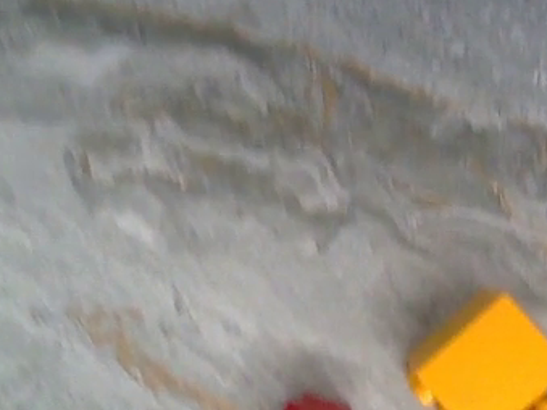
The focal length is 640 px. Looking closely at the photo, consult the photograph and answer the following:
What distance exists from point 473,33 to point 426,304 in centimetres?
9.9

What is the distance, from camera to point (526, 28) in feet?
0.741

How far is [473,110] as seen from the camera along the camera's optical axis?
226 mm

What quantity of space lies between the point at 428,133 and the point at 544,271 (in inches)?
2.57

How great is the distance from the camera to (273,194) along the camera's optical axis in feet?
0.762

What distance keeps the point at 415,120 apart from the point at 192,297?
103 mm

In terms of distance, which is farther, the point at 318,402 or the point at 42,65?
the point at 42,65

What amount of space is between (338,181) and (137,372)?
10.1 centimetres

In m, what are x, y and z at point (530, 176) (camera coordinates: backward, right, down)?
(-0.222, 0.092, -0.010)

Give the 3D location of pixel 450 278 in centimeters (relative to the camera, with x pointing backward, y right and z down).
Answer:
(-22.3, 6.4, 2.6)

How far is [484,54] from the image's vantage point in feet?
0.745

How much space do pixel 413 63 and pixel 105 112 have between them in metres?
0.114

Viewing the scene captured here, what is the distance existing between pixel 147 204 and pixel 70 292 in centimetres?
4.4

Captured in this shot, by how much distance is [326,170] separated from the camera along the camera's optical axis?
231 millimetres

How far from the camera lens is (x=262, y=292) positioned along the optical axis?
23.0 cm

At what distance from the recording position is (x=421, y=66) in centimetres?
22.9

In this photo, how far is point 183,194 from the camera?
0.774ft

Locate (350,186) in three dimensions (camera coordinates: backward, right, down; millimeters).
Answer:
(-229, 28, -7)

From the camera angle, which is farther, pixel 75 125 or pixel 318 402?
pixel 75 125

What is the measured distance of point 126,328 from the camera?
0.235 m
